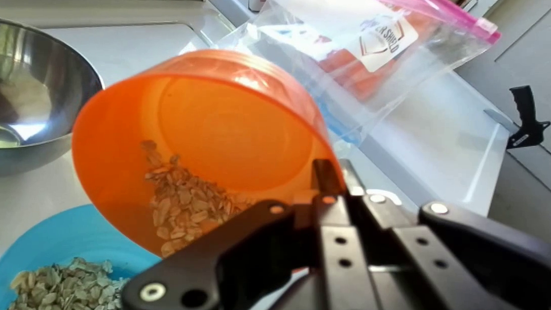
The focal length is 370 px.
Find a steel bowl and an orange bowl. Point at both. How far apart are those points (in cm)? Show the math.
Steel bowl: at (16, 82), depth: about 26.4 cm
Orange bowl: at (199, 137), depth: about 19.5 cm
Offset across the image: about 14.7 cm
Depth offset = 26.4 - 19.5 = 6.9 cm
Straight-line distance = sqrt(offset across the image^2 + depth offset^2) = sqrt(14.7^2 + 6.9^2) = 16.2 cm
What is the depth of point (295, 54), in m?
0.32
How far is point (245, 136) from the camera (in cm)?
19.0
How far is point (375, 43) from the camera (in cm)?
29.7
